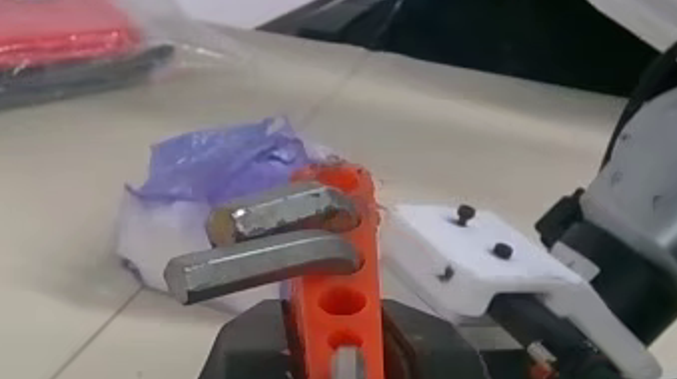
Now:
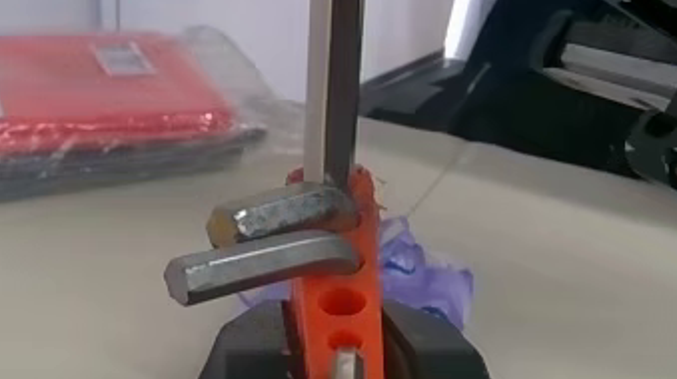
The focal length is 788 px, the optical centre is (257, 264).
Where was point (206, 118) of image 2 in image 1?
[112, 36]
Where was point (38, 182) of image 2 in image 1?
out of view
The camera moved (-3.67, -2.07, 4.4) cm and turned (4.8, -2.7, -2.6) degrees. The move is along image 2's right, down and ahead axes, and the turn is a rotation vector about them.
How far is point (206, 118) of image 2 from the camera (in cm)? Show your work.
In image 1: (112, 36)
Lens distortion: small
Without the rotation = (112, 36) rotated by (-4.8, 2.7, 2.6) degrees = (161, 102)
Parallax in x = 161 - 206 = -45 px
Pixels from centre = 161 - 257 = -96 px
Depth = (focal length * move right - pixels from centre * move ahead) / parallax = (788 * (-3.67) - (-96) * 4.4) / (-45) = (-2891.96 - (-422.4)) / (-45) = -2469.56 / (-45) = 54.9 cm
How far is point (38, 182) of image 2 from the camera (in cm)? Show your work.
In image 1: out of view, so can't triangulate
Estimated depth: about 51.7 cm
